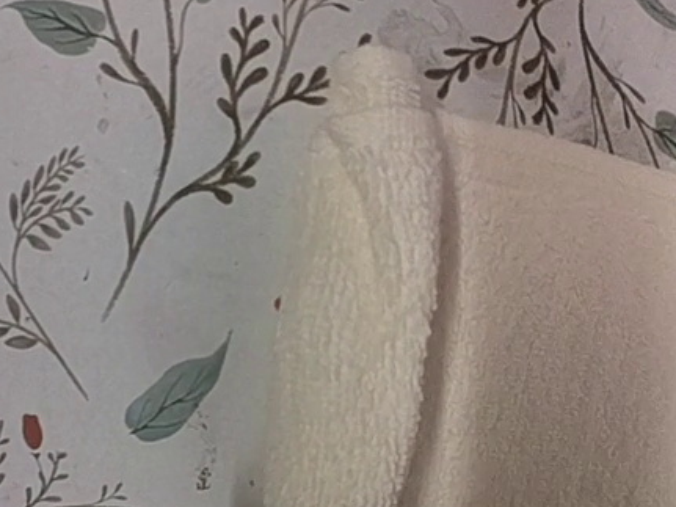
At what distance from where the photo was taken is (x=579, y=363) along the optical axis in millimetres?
117

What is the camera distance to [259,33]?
0.400 feet

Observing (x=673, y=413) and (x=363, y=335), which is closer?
(x=363, y=335)

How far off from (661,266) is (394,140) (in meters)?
0.09

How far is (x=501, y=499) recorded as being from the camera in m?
0.11

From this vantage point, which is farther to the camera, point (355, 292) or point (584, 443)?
point (584, 443)

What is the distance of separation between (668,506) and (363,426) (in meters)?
0.09

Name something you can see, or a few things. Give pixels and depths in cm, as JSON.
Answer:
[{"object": "small roll", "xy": [364, 330], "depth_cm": 8.7}]

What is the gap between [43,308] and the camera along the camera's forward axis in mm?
110

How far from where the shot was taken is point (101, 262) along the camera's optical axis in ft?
0.37

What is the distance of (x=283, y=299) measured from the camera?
0.379 feet

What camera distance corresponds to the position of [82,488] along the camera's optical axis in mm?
106

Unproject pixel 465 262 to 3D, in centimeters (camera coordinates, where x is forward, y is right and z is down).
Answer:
(11.8, 2.9, 0.2)

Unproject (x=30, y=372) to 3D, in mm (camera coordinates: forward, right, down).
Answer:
(108, -71, 27)

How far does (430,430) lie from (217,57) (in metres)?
0.10

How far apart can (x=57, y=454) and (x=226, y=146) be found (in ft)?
0.27

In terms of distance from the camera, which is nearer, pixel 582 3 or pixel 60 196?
pixel 60 196

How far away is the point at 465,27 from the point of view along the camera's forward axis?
128mm
